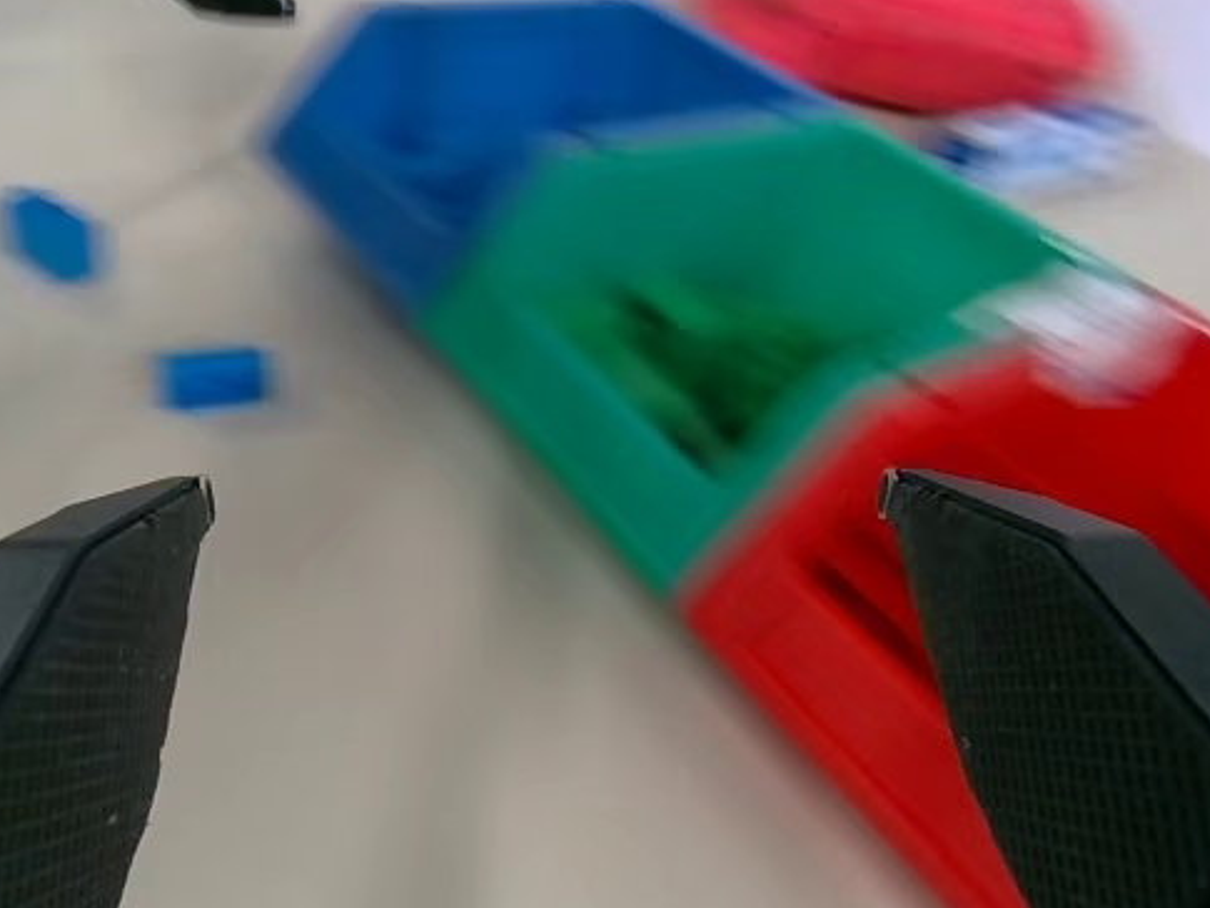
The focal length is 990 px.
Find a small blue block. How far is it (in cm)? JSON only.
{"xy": [228, 375], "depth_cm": 29.5}
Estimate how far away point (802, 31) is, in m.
0.557
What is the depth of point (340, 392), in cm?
31.5
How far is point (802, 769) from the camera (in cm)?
23.6
